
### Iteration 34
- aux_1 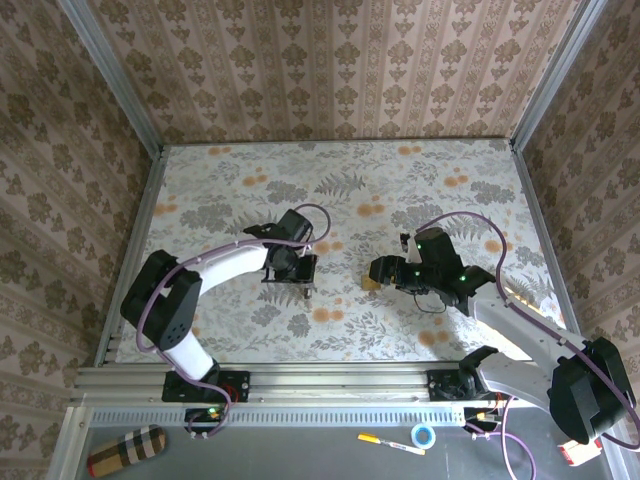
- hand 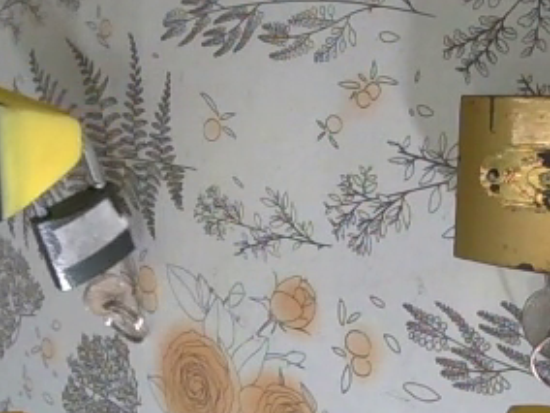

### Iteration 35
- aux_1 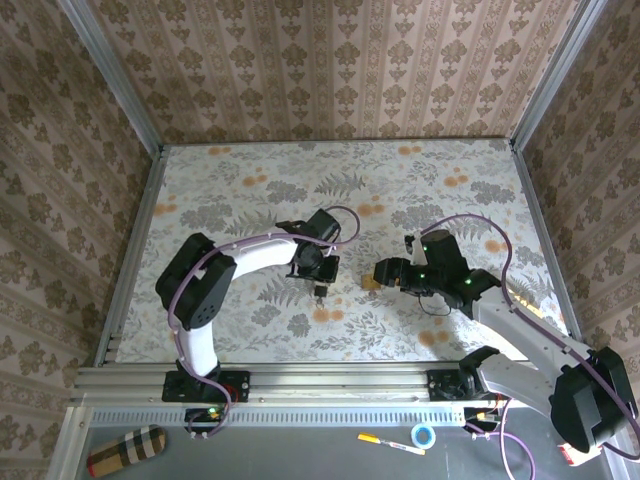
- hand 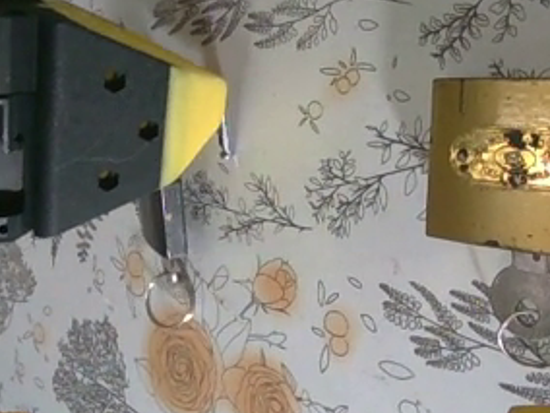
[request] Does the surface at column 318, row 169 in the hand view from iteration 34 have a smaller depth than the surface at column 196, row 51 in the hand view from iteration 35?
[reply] yes
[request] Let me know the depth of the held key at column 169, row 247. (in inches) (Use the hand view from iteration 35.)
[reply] 10.3 inches
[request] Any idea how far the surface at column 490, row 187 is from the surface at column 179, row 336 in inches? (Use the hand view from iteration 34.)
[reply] 5.6 inches
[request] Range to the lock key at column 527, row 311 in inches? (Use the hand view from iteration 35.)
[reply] 7.0 inches
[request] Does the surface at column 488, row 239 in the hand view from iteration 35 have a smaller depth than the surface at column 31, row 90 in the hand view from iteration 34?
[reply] yes
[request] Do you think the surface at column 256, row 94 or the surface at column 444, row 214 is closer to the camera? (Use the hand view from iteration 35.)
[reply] the surface at column 444, row 214
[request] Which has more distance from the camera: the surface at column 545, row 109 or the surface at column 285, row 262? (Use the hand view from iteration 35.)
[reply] the surface at column 285, row 262
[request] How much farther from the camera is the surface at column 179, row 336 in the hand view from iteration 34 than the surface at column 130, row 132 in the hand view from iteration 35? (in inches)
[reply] 2.9 inches
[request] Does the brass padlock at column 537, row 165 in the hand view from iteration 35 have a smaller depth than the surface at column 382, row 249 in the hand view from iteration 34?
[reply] yes
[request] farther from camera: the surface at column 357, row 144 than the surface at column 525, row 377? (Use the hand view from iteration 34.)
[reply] yes
